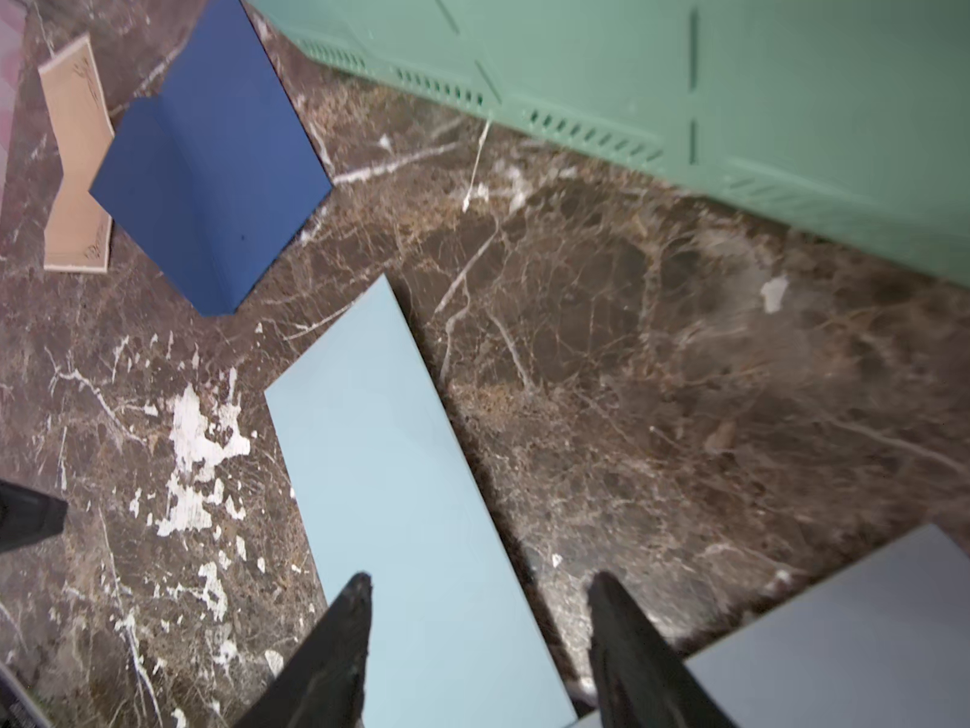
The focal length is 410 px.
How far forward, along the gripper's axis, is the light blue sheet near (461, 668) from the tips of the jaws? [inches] 1.6in.
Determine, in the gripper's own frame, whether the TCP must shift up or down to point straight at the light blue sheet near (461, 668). You'd move down.
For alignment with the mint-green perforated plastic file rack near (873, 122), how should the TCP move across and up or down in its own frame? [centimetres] It's 8.0cm to the right and 9.2cm up.
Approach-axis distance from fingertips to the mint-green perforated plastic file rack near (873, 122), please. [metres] 0.033m ahead.
